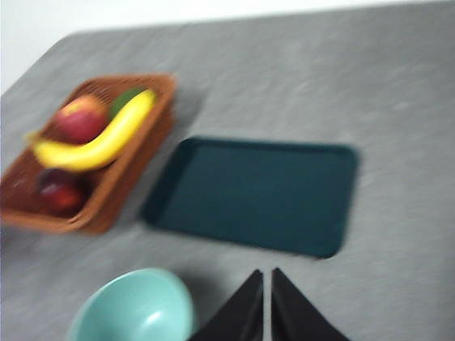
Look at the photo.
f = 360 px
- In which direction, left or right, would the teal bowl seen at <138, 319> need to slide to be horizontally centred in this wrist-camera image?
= right
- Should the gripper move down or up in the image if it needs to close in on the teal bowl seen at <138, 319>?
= down
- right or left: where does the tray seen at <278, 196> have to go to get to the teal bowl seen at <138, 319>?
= left
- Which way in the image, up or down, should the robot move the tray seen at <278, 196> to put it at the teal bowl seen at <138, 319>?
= down
